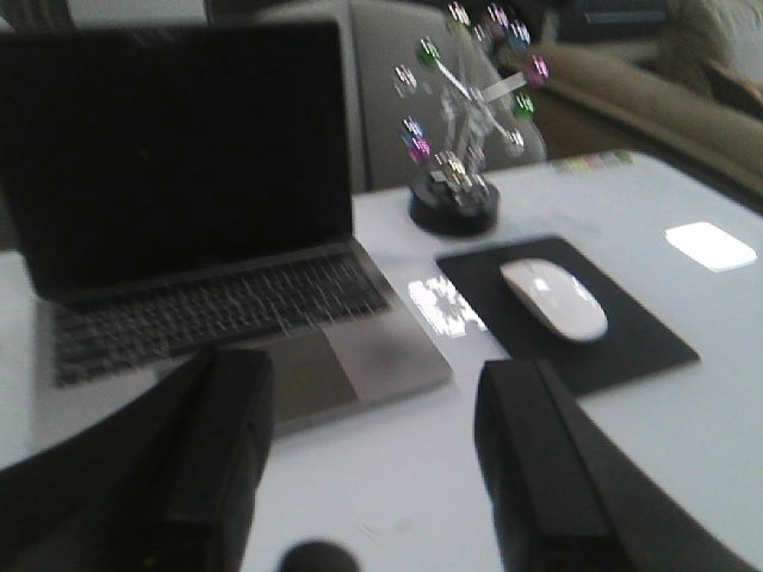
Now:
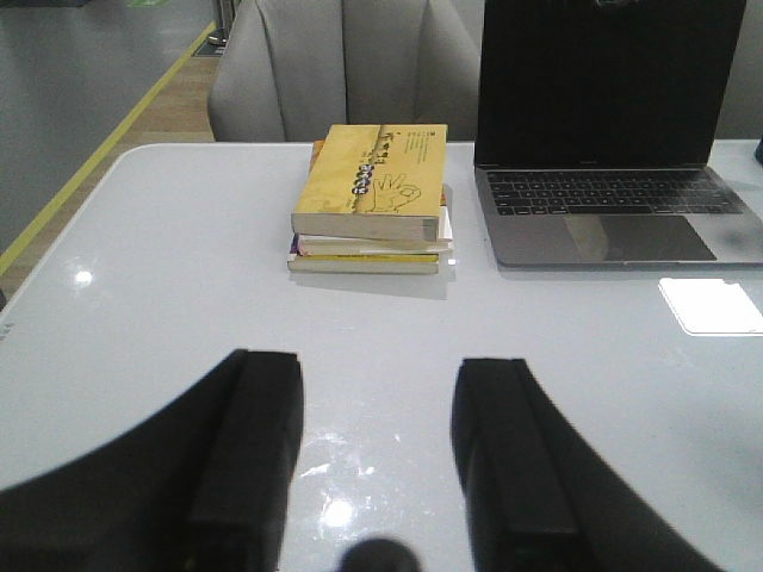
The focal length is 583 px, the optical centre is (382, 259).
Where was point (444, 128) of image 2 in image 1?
out of view
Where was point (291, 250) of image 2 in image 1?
out of view
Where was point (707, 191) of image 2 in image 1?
[352, 280]
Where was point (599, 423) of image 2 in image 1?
out of view
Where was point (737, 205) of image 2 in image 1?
[387, 297]
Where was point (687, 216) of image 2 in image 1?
[326, 329]
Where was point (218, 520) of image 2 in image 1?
on the gripper
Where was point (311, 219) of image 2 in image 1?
out of view
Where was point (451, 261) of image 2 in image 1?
out of view
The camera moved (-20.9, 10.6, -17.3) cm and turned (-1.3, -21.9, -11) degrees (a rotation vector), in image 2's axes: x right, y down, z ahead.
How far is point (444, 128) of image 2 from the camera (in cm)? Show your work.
Same point in image 1: out of view, so can't triangulate
Estimated depth ≈ 71.6 cm
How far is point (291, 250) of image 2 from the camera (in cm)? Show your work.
Same point in image 1: out of view, so can't triangulate
Estimated depth ≈ 60.1 cm
